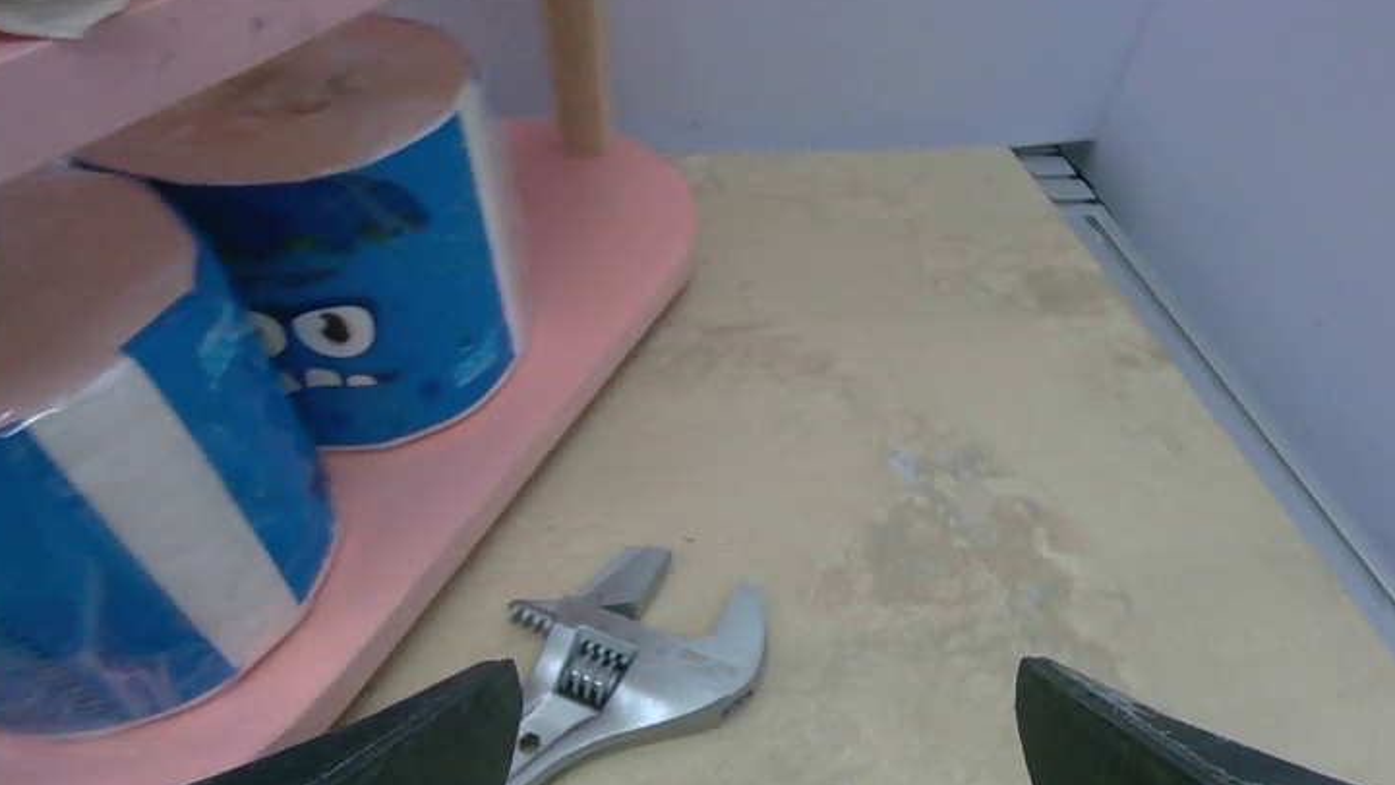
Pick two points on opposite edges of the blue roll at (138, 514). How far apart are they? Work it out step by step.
Physical size ≈ 13.5 cm
Edge pixels: (138, 184), (138, 722)
Size in pixels = 722 - 184 = 538 px
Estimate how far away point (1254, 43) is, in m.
0.422
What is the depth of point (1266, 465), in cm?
38.4
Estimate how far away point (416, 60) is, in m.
0.253
